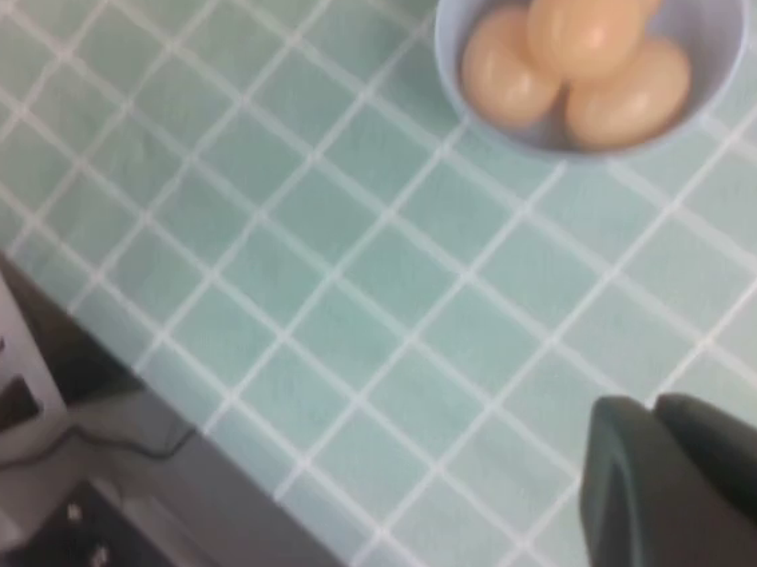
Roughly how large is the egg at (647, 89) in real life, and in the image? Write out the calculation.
Real size ≈ 5.2 cm
Edge pixels: (573, 136), (689, 64)
Size in pixels = sqrt((689 - 573)^2 + (136 - 64)^2) = 137 px
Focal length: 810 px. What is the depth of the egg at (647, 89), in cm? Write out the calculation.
Depth = focal length * real size / size in pixels = 810 * 5.2 / 137 = 30.7 cm
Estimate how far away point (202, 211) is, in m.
0.404
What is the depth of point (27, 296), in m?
0.431
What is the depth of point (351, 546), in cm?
37.0
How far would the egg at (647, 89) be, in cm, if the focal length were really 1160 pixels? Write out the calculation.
Depth = focal length * real size / size in pixels = 1160 * 5.2 / 137 = 44.0 cm
